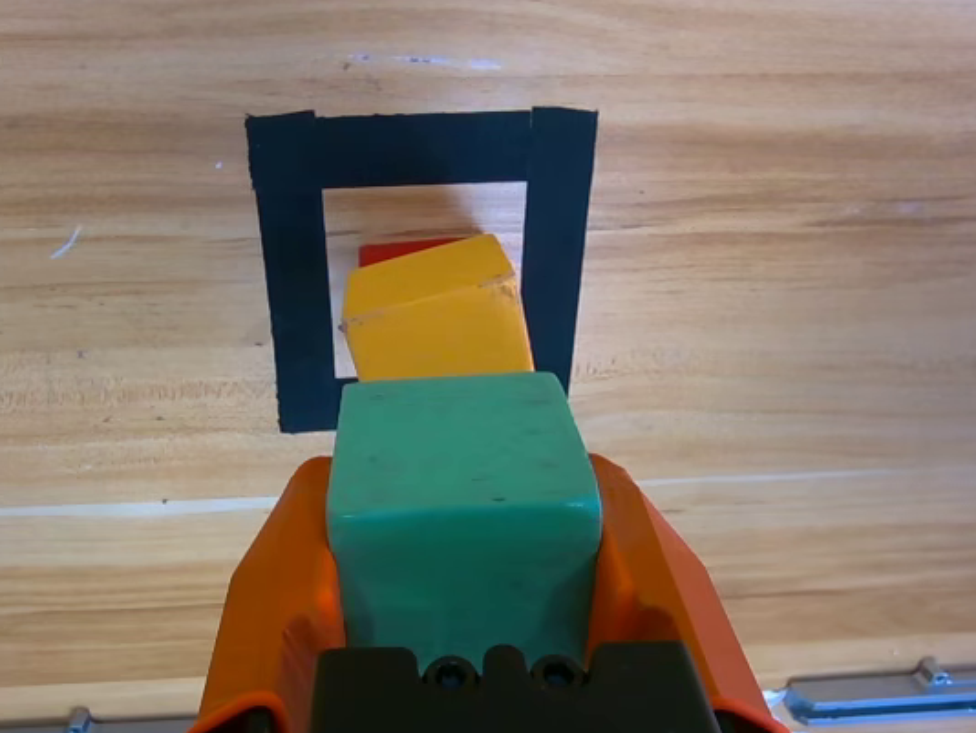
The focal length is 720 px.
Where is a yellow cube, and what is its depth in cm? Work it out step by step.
Position in the image: (435, 311)
Edges: (348, 336), (519, 300)
Span in the image = sqrt((519 - 348)**2 + (336 - 300)**2) = 175 px
True span ~ 3.8 cm
Depth = focal length * true span / span in the image = 720 * 3.8 / 175 = 15.6 cm
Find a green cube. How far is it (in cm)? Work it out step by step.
Position in the image: (463, 494)
Edges: (330, 530), (600, 514)
Span in the image = sqrt((600 - 330)**2 + (530 - 514)**2) = 270 px
True span ~ 3.9 cm
Depth = focal length * true span / span in the image = 720 * 3.9 / 270 = 10.4 cm
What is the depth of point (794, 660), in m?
0.330
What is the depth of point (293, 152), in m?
0.211
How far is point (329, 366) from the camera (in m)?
0.244
